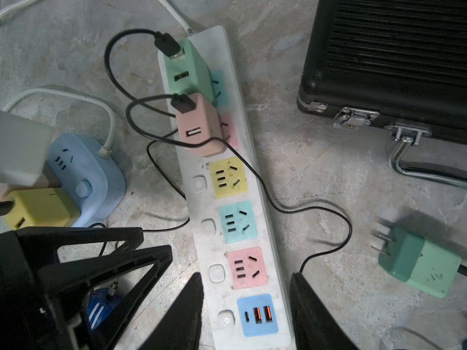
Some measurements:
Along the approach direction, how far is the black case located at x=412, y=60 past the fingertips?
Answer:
99 mm
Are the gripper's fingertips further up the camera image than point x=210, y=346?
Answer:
yes
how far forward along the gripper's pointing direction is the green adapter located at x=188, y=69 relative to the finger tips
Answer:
108 mm
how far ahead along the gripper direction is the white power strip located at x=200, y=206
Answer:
100 mm
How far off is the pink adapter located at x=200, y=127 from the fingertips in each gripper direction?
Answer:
34 mm left / 49 mm up / 88 mm forward
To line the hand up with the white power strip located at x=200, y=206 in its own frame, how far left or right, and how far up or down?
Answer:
44 mm left / 28 mm down
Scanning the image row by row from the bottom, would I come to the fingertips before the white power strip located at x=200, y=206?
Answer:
yes
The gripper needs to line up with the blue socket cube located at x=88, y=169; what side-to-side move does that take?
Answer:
177 mm left
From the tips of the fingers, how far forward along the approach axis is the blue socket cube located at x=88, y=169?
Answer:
136 mm
